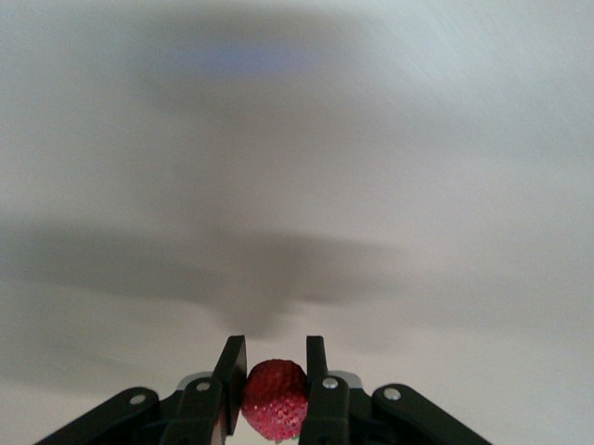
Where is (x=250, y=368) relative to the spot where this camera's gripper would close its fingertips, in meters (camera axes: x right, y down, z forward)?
(-0.020, 0.030, 0.058)

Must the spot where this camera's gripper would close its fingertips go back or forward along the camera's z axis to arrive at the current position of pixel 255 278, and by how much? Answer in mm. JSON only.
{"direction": "forward", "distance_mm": 30}

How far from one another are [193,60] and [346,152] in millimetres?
75

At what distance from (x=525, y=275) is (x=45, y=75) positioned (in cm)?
24.6

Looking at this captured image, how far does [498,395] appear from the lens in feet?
0.740

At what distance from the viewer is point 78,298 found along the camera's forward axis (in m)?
0.206

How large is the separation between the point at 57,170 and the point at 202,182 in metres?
0.071

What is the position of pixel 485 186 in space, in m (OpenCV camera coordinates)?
(0.086, -0.017, 0.165)

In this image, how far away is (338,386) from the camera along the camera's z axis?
115 millimetres

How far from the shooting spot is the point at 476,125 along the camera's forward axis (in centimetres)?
15.3

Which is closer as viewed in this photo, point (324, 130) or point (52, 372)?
point (324, 130)

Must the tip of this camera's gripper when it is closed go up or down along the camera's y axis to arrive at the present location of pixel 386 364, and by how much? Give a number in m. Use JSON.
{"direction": "down", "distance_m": 0.026}

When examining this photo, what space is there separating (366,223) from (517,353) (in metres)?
0.127

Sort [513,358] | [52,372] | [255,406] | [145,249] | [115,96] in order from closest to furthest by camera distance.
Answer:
[255,406]
[115,96]
[145,249]
[513,358]
[52,372]

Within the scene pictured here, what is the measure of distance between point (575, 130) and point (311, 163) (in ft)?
0.375

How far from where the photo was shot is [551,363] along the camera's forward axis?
0.694ft

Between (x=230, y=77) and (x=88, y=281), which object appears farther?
(x=88, y=281)

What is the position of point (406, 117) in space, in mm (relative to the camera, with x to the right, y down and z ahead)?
(46, -46, 153)

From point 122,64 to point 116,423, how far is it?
0.439ft

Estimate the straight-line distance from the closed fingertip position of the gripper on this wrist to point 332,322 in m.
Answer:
0.051

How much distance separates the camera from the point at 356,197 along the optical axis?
6.70 inches

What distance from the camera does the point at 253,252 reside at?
0.611 feet

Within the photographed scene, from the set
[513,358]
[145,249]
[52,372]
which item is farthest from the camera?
[52,372]

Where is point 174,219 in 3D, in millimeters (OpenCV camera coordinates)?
(-63, -2, 180)

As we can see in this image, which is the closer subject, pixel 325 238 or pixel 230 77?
pixel 230 77

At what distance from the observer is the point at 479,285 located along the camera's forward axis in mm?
189

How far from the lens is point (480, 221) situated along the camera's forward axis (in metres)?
0.173
